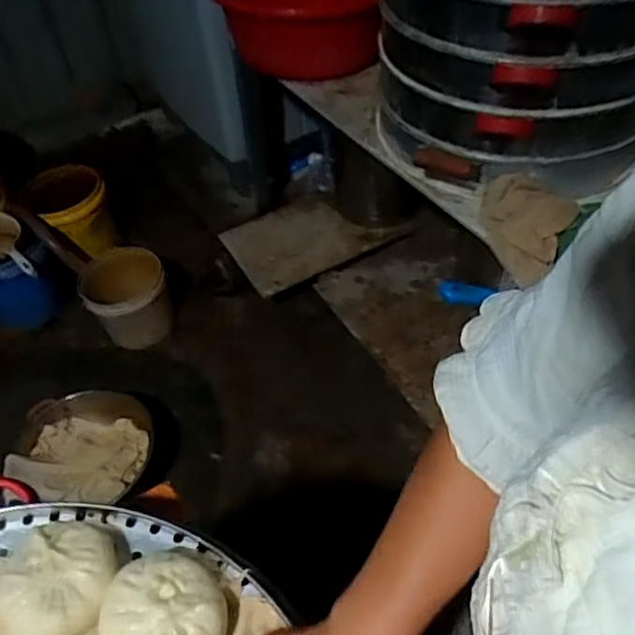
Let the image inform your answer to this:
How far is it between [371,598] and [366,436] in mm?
1200

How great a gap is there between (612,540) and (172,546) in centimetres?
41.4

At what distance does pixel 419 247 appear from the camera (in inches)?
73.44

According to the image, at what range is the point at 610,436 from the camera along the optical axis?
0.24 metres

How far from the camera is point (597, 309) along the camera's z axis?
0.29m

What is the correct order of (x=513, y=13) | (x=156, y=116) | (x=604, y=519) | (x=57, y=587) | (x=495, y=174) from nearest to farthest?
(x=604, y=519)
(x=57, y=587)
(x=513, y=13)
(x=495, y=174)
(x=156, y=116)

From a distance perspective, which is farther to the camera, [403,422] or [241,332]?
[241,332]

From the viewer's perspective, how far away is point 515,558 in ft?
0.94

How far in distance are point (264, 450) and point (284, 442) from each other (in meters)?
0.06

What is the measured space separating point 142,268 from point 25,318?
426mm

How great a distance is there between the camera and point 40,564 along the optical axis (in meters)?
0.50

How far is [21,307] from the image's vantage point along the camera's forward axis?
5.905 feet

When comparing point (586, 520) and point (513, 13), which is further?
point (513, 13)

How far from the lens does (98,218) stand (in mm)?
1876

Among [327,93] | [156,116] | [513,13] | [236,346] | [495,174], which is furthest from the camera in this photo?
[156,116]

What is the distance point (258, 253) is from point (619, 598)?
5.421 ft

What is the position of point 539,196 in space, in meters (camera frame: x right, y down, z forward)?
(0.397, -0.216, 1.118)

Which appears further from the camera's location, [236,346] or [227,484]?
[236,346]

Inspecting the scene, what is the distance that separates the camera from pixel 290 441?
159.5 cm

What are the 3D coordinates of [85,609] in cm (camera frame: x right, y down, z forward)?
(-18.4, 23.1, 49.6)

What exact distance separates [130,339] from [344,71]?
933 millimetres

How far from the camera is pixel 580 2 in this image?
91.2 centimetres

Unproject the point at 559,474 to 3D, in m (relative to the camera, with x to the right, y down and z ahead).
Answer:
(0.100, 0.065, 0.259)
